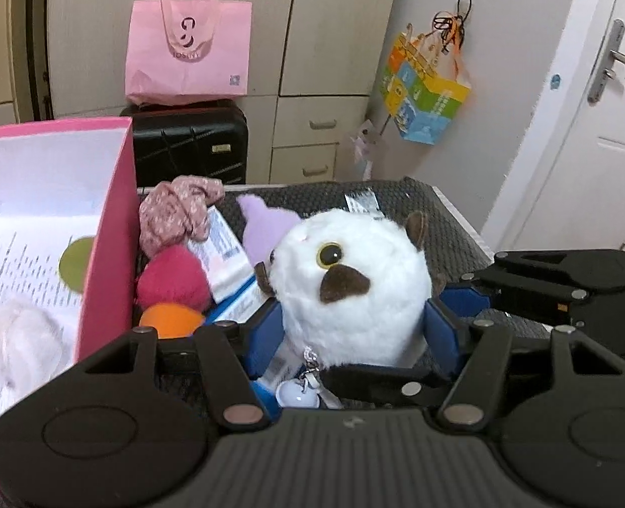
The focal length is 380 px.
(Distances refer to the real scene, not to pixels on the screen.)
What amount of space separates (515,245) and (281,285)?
96.6cm

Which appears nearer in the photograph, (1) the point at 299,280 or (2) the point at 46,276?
(1) the point at 299,280

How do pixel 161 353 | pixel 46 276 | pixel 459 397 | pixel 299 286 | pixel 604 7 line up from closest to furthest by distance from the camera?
1. pixel 459 397
2. pixel 161 353
3. pixel 299 286
4. pixel 46 276
5. pixel 604 7

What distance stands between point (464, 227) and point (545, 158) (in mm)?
487

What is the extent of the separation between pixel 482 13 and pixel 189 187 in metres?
0.82

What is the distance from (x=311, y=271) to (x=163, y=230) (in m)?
0.18

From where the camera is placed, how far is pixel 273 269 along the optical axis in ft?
0.51

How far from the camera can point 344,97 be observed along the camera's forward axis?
118.8 cm

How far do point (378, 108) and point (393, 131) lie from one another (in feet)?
0.41

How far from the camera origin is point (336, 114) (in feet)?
4.01

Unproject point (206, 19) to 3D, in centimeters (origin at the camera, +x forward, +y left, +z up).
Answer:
(76.2, 27.5, 55.9)

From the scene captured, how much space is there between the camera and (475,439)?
5.0 cm

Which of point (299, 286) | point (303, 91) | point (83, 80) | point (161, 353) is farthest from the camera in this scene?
point (303, 91)

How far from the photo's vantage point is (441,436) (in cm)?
5.3

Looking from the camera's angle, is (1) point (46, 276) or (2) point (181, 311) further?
(1) point (46, 276)

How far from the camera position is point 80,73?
0.78 meters

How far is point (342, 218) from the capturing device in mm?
159

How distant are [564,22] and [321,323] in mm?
768

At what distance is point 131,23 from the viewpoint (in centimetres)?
70.1

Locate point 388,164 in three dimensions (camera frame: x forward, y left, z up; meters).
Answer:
(1.201, -0.251, 0.296)

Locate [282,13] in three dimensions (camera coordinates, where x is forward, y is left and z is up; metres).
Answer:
(0.904, 0.100, 0.672)

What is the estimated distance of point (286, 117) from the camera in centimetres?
115.3

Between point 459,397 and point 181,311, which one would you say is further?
point 181,311
